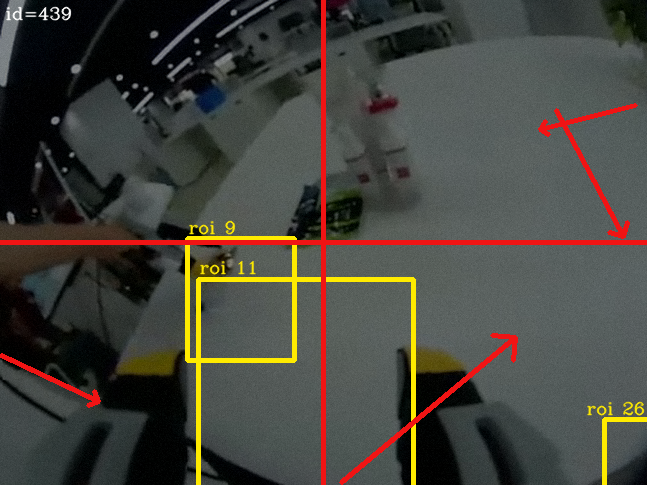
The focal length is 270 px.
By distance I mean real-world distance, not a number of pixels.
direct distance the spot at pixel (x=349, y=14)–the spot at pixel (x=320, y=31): 2 feet
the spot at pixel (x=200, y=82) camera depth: 12 feet
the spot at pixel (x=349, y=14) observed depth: 10 feet
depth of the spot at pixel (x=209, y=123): 8 feet
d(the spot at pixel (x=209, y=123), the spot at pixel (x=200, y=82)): 7 feet
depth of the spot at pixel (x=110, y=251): 1 foot
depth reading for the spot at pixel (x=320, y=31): 11 feet
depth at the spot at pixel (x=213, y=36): 12 feet
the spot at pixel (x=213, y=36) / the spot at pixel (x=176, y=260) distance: 18 feet
